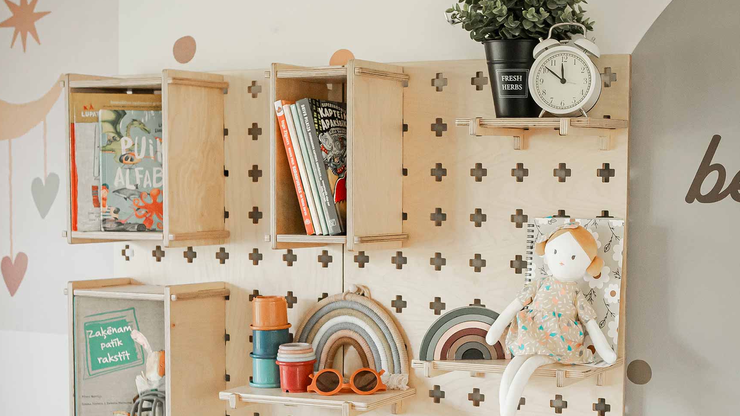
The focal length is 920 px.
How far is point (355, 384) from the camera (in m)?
1.78
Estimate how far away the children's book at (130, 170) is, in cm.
190.1
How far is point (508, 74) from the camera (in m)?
1.58
